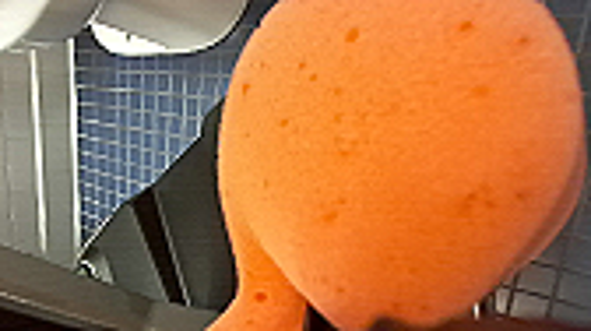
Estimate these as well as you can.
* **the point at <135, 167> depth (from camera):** 90.1cm.
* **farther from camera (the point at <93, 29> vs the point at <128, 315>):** The point at <93, 29>.
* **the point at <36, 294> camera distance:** 24.6cm.
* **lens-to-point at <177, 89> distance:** 77.8cm.
